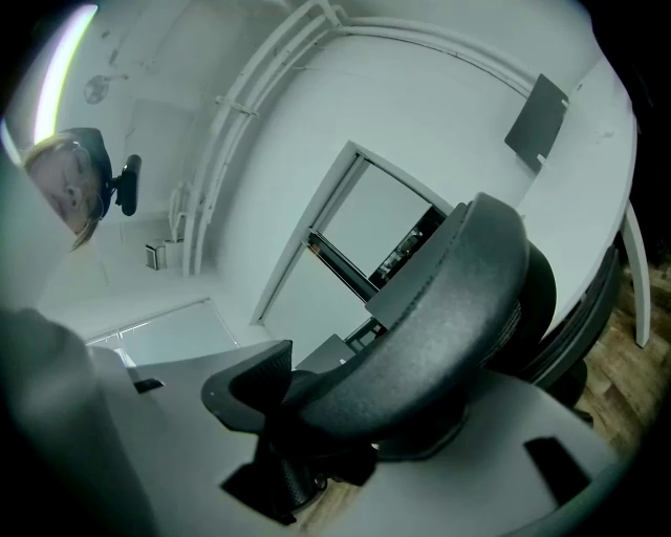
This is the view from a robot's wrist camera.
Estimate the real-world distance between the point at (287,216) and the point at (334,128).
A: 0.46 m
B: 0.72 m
B
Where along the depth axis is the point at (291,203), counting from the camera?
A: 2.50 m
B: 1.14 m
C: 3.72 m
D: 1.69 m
B
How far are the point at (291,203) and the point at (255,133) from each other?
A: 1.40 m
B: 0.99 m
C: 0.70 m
B
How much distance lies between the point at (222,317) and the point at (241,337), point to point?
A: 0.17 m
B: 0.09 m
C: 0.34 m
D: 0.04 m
C
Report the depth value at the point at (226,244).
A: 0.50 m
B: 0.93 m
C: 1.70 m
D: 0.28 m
C
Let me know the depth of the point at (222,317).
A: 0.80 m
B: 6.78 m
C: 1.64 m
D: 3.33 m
C
